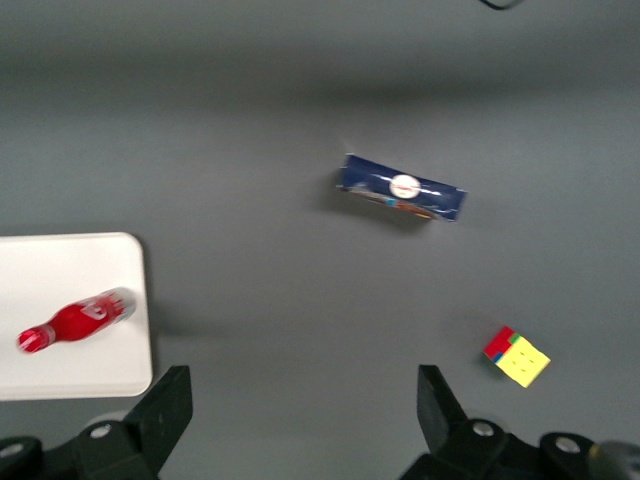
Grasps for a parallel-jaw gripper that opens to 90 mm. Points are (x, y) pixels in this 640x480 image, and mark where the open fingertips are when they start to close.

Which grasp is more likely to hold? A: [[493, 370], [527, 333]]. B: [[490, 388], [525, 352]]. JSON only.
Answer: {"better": "A", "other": "finger_hits_object"}

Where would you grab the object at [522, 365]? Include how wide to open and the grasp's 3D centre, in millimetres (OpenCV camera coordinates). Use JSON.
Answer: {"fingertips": [[488, 365], [539, 343]], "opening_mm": 84, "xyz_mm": [292, 177, 591]}

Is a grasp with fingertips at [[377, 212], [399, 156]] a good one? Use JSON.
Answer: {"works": true}

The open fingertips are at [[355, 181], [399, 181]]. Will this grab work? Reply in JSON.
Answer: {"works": false, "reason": "too_narrow"}

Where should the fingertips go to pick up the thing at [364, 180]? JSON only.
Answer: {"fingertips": [[393, 208], [406, 168]]}

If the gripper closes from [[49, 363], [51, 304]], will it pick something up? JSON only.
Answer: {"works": true}

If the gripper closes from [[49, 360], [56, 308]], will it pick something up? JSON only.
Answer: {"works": true}

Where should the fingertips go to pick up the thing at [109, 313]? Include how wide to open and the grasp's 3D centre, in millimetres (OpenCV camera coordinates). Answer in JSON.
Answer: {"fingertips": [[46, 312], [64, 348]], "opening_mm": 49, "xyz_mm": [-333, 112, 471]}

